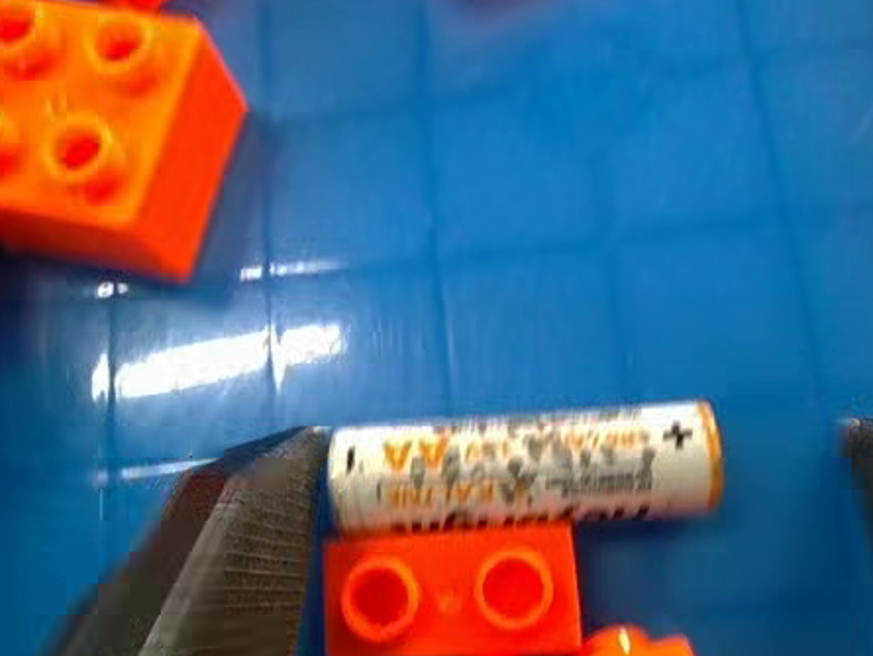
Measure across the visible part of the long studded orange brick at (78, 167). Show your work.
Actual size ~ 3.5 cm
Edge pixels: (59, 254), (114, 9)
Size in the image = sqrt((114 - 59)**2 + (254 - 9)**2) = 251 px
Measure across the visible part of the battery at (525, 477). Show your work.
Actual size ~ 1.4 cm
Edge pixels: (521, 416), (529, 520)
Size in the image = sqrt((529 - 521)**2 + (520 - 416)**2) = 104 px
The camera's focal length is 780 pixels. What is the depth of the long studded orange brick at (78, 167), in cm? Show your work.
Distance = focal length * actual size / size in the image = 780 * 3.5 / 251 = 10.9 cm
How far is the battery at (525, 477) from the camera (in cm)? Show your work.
Distance = focal length * actual size / size in the image = 780 * 1.4 / 104 = 10.5 cm
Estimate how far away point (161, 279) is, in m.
0.118
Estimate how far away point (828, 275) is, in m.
0.114
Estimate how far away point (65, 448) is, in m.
0.111
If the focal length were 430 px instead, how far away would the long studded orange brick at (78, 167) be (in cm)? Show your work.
Distance = focal length * actual size / size in the image = 430 * 3.5 / 251 = 6.0 cm
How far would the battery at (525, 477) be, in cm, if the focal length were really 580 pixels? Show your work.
Distance = focal length * actual size / size in the image = 580 * 1.4 / 104 = 7.8 cm
